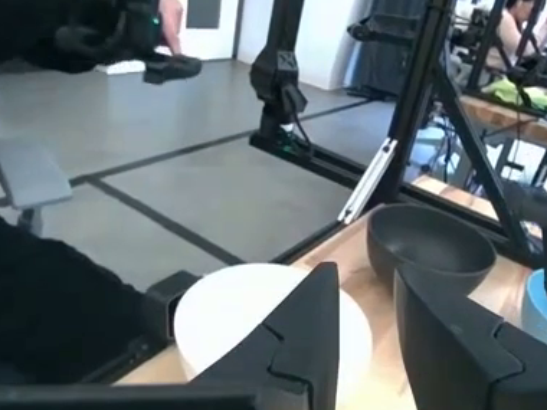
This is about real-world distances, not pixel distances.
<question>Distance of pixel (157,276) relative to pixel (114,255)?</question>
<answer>about 0.21 m</answer>
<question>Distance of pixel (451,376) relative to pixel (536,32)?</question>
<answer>about 2.42 m</answer>
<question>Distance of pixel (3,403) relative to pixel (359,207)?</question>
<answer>about 0.66 m</answer>
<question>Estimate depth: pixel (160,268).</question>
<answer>about 1.91 m</answer>
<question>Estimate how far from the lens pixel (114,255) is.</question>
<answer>about 1.94 m</answer>
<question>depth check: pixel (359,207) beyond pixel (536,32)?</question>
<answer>nope</answer>
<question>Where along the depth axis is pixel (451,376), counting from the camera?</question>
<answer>about 0.07 m</answer>
